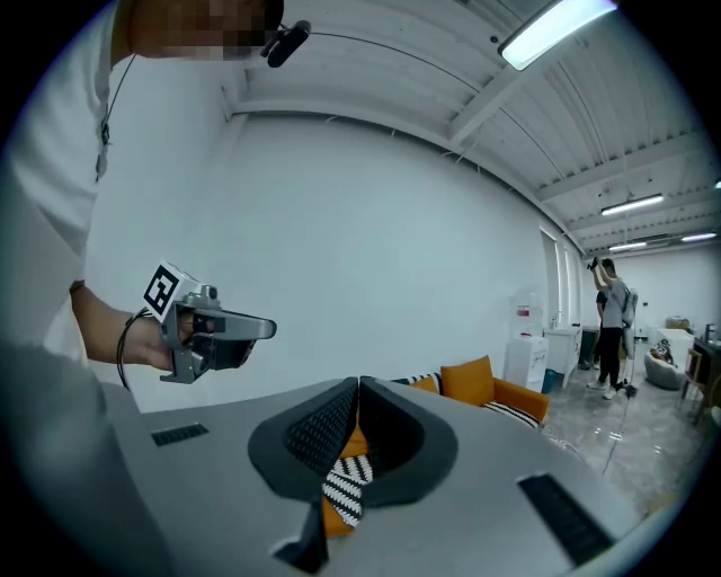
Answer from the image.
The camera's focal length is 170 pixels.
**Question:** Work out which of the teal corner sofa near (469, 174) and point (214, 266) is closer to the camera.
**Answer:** This image doesn't seem to have a teal corner sofa in it.

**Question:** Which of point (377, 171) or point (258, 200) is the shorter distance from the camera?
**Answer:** Point (258, 200) sits closer.

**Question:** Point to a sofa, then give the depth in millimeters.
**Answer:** (483, 383), 1104 millimeters

